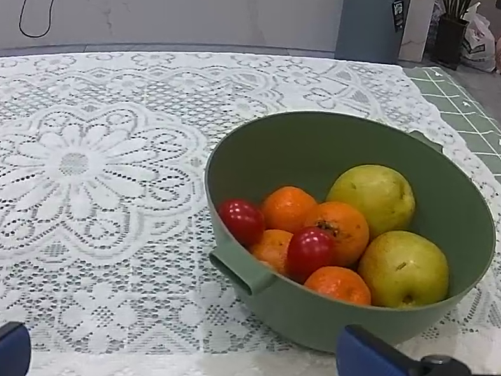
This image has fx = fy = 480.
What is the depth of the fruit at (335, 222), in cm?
32.5
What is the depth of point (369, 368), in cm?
11.1
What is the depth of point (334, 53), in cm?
179.7
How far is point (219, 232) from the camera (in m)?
0.262
